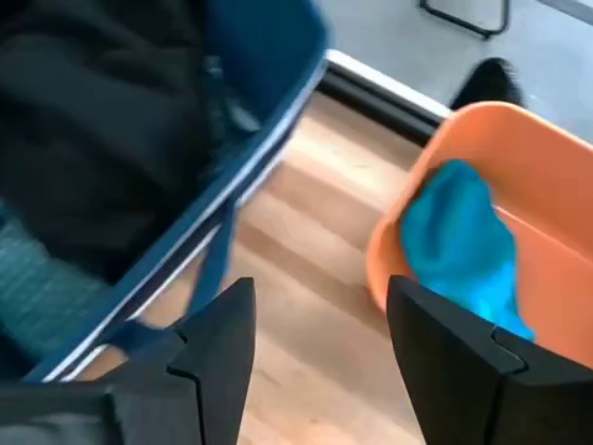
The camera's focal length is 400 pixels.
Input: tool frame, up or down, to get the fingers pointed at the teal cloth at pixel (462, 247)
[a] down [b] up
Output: [a] down
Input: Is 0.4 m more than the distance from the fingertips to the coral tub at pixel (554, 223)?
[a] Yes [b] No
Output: [a] Yes
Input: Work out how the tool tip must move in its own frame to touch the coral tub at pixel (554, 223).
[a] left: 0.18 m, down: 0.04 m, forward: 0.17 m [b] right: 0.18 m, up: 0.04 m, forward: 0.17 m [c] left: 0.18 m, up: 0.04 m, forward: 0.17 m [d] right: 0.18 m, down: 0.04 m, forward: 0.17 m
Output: [d] right: 0.18 m, down: 0.04 m, forward: 0.17 m
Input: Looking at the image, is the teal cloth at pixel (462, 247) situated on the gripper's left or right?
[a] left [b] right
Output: [b] right
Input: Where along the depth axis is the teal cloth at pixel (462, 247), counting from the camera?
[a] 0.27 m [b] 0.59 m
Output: [a] 0.27 m
